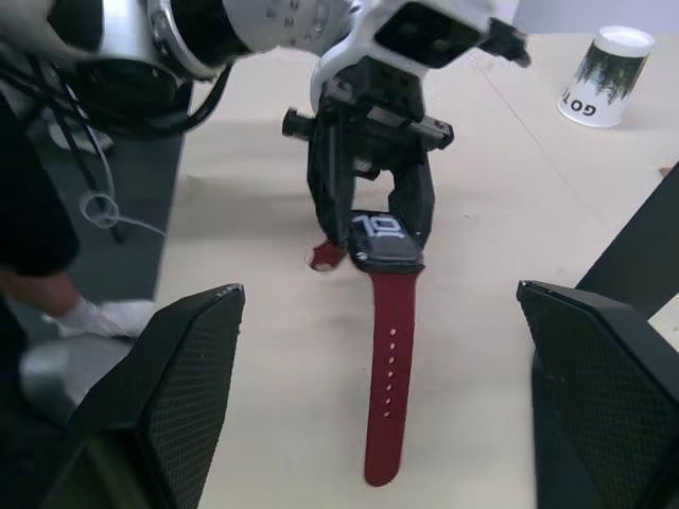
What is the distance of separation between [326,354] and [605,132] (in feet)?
1.447

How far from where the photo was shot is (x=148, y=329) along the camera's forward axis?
0.073 m

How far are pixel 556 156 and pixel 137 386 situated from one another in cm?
48.8

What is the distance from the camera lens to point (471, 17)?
173 mm

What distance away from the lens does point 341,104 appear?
0.200 metres

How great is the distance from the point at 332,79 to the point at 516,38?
93mm

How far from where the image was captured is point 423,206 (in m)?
0.212

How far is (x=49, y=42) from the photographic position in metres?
0.231

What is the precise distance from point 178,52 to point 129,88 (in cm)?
4.0

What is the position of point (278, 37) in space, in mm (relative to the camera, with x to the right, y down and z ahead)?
(-34, -120, 234)

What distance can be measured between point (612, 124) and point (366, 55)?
0.436m

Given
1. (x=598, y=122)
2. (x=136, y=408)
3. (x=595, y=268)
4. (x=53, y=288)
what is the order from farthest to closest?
(x=53, y=288) > (x=598, y=122) > (x=595, y=268) > (x=136, y=408)

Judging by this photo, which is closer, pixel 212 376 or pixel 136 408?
pixel 136 408

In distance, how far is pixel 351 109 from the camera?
0.664 ft

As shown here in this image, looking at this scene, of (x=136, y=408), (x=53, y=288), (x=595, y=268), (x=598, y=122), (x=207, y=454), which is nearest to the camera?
(x=136, y=408)

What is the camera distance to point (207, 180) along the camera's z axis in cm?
39.4

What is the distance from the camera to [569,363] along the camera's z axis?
0.081 metres

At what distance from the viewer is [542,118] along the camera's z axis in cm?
50.3

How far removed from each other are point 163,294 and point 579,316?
28.8 cm

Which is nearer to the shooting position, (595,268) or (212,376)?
(212,376)

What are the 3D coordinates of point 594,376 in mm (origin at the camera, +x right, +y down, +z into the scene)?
(45, 22, 73)

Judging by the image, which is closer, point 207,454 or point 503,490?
point 207,454

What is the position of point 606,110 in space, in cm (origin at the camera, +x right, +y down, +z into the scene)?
(31.3, -16.4, 48.5)
